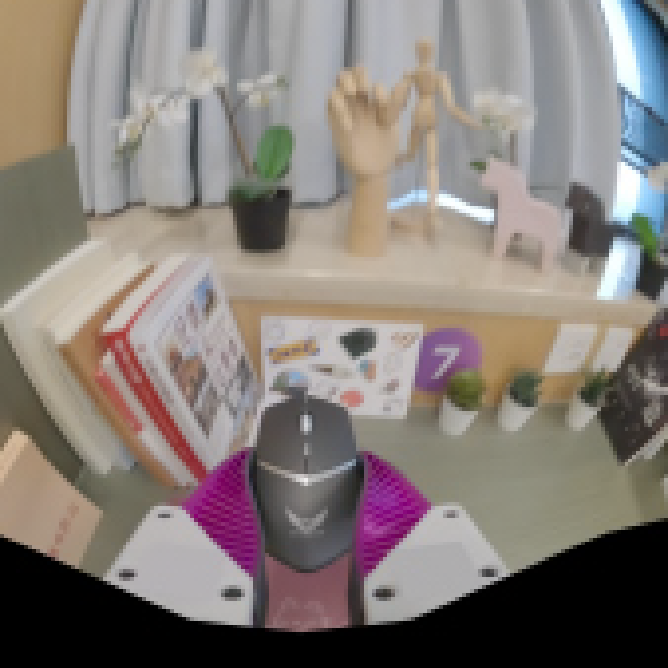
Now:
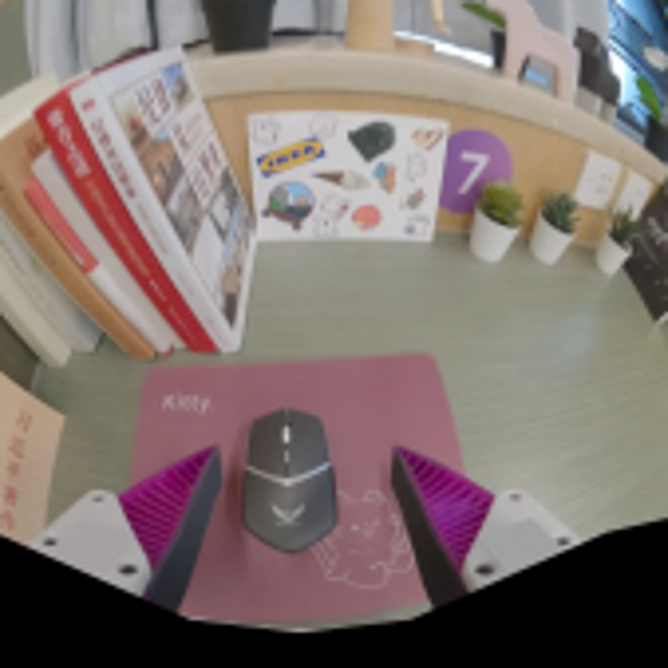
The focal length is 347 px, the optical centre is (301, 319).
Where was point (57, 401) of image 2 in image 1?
[98, 499]
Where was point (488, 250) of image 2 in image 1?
[453, 426]
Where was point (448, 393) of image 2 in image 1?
hidden
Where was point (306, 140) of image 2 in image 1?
[305, 340]
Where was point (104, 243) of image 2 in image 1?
[149, 419]
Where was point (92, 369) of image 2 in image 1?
[128, 485]
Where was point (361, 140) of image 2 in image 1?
[349, 342]
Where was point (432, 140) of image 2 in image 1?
[408, 340]
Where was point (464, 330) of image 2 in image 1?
hidden
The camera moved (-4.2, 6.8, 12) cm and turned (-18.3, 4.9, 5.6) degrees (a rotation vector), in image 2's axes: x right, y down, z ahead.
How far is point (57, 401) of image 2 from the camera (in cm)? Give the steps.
In image 1: (98, 499)
Lens distortion: too large to triangulate
Depth: about 27.3 cm
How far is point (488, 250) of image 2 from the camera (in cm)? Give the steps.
In image 1: (453, 426)
Lens distortion: too large to triangulate
Depth: about 36.9 cm
